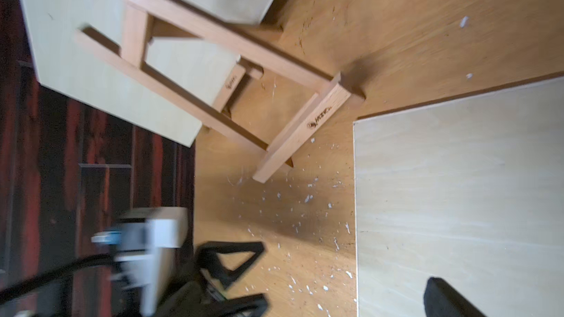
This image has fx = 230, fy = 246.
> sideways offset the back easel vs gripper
136 mm to the left
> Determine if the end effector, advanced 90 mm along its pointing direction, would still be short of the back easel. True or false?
true
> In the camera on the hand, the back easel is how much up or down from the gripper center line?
111 mm up
